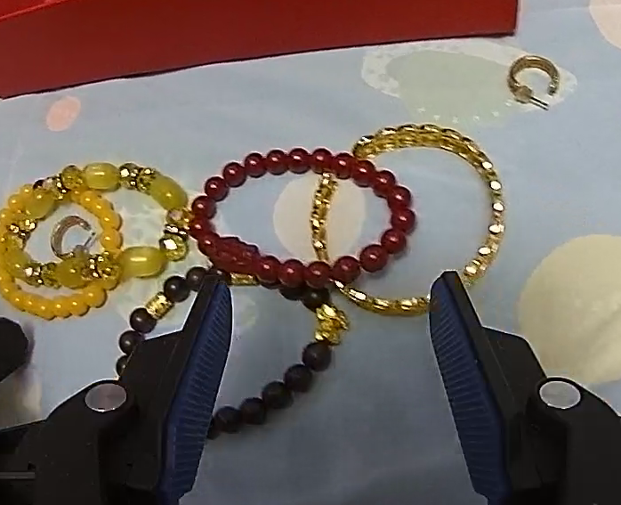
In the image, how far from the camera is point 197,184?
0.188 m

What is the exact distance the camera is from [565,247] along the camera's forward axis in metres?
0.147

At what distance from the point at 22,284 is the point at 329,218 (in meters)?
0.122

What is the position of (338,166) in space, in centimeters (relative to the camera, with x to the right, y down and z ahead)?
(0.9, -2.7, 17.3)

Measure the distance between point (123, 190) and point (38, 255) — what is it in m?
0.044

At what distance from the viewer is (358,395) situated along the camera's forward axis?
148 millimetres

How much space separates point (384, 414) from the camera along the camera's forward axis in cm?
14.4

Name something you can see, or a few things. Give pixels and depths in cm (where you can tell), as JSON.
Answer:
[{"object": "red box", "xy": [274, 3], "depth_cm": 16.9}, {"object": "dark red bead bracelet", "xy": [305, 221]}, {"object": "gold bracelet", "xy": [499, 210]}]

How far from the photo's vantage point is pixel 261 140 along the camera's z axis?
0.613ft

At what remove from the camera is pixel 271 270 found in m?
0.159

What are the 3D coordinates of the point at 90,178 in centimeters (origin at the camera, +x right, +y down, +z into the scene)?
(-8.3, -2.5, 19.4)

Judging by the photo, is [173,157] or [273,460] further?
[173,157]

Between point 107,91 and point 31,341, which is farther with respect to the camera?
point 107,91

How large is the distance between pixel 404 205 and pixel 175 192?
0.077 m

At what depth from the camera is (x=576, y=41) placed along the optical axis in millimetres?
168

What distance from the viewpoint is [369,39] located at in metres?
0.184

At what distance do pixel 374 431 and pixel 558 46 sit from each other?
140 millimetres

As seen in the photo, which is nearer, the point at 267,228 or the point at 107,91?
the point at 267,228
